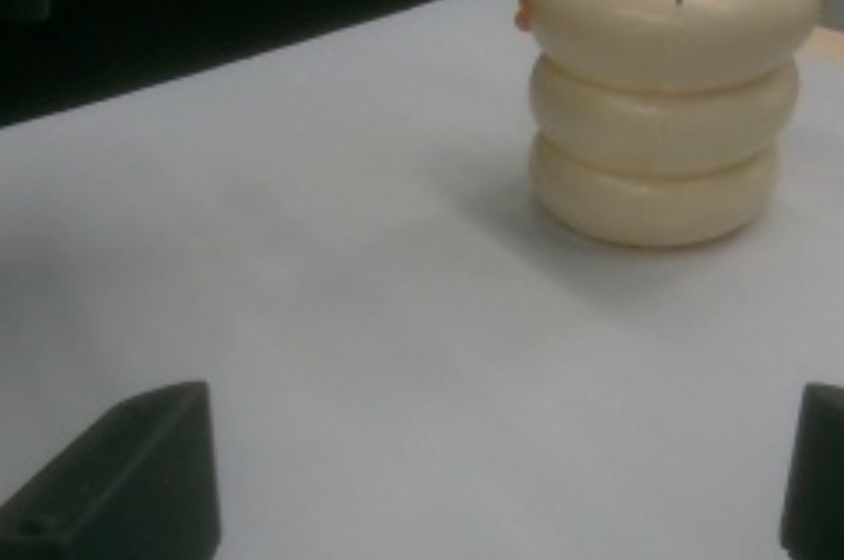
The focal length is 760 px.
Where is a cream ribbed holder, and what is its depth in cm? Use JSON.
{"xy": [663, 71], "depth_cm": 25.4}
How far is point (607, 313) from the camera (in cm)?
28.2
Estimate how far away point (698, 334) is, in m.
0.269
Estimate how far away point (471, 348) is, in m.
0.274
